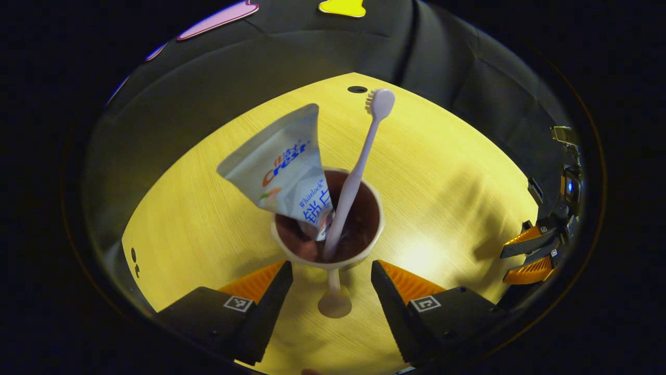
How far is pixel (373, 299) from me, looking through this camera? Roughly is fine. 166 millimetres
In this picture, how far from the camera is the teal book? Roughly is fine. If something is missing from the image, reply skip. skip
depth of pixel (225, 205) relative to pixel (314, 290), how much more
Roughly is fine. 55 millimetres
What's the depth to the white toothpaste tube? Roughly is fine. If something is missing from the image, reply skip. 74 millimetres
